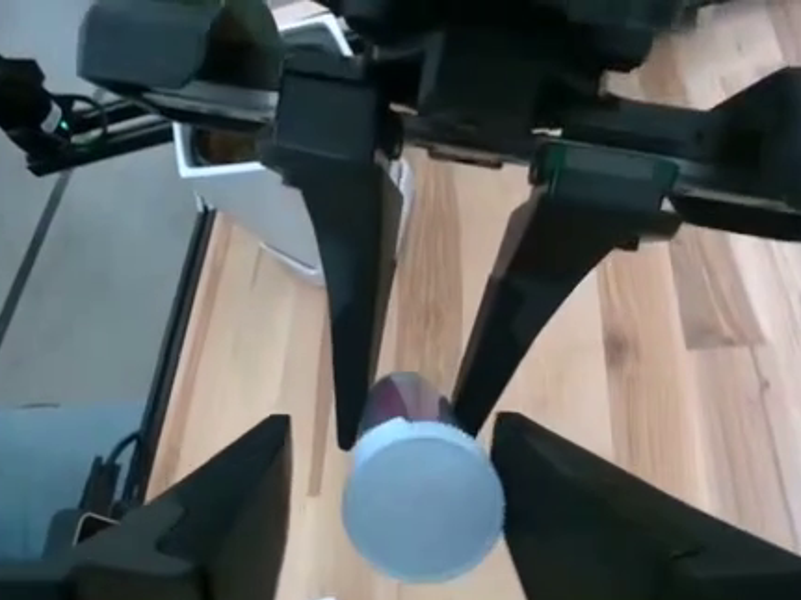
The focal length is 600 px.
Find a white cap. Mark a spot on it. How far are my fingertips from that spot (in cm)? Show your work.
Where the fingertips would meet: at (395, 441), depth: about 10.9 cm
White cap: at (422, 504), depth: about 9.7 cm
Ahead = object depth - fingertip depth = 9.7 - 10.9 = -1.2 cm
Right of the fingertips: about 0.3 cm
Down from the fingertips: about 0.8 cm
Straight-line distance = sqrt(ahead^2 + right^2 + down^2) = sqrt((-1.2)^2 + 0.3^2 + 0.8^2) = 1.5 cm
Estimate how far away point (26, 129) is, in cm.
65.8
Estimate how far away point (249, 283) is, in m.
0.506
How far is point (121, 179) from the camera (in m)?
2.157
